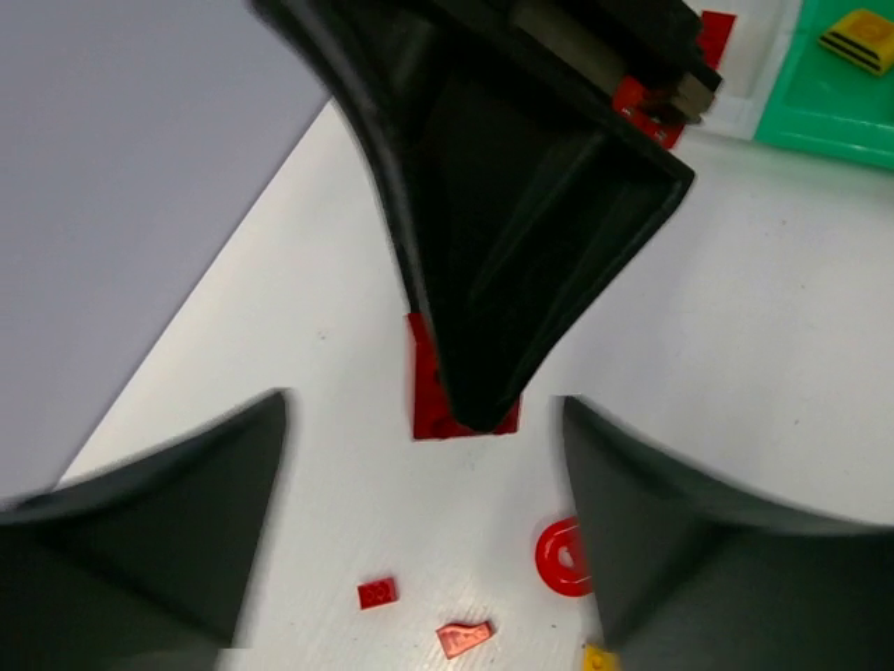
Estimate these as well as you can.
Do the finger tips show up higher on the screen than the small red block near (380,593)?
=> yes
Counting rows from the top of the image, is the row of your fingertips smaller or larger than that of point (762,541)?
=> smaller
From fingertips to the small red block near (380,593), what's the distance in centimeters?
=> 27.9
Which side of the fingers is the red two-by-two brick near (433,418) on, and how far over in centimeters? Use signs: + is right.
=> 0.3
